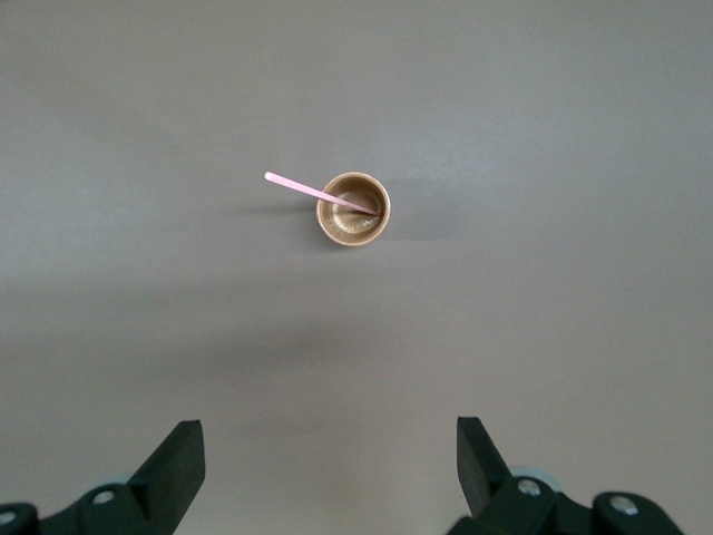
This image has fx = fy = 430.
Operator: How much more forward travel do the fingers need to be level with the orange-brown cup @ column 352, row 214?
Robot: That'd be 0.418 meters.
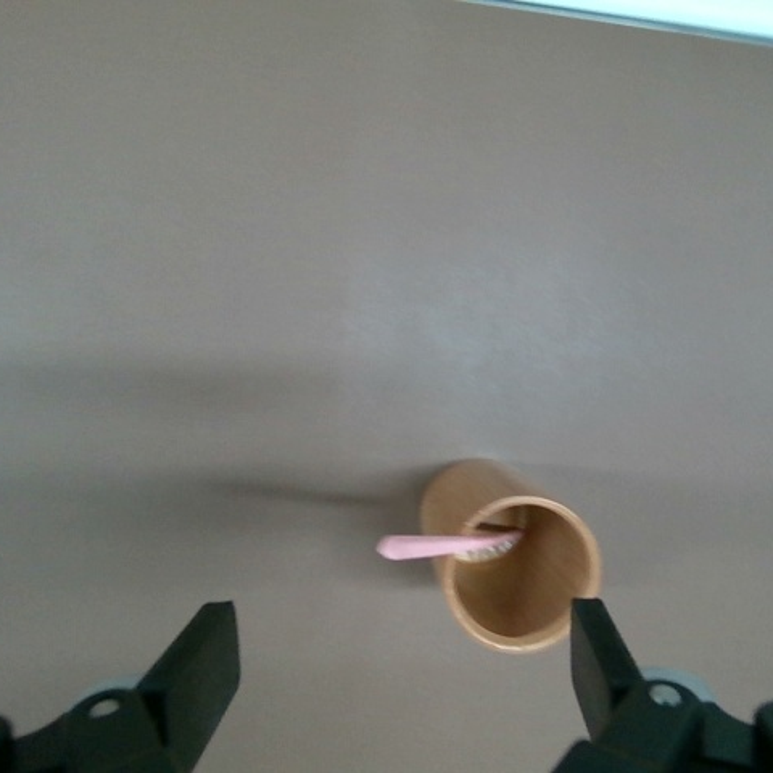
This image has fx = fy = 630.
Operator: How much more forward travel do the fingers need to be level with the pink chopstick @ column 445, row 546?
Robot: That'd be 0.116 meters.
